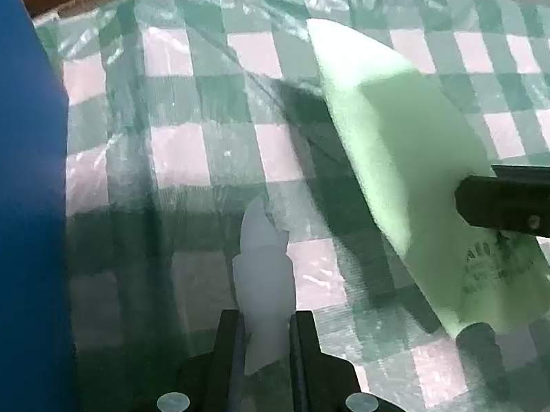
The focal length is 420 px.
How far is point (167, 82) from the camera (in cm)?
22.3
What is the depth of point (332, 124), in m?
0.240
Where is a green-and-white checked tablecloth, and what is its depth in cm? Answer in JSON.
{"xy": [505, 82], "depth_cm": 28.1}
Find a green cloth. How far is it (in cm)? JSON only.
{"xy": [402, 164], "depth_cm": 15.9}
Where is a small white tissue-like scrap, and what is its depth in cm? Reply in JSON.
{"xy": [262, 280], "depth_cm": 12.8}
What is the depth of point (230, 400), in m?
0.083
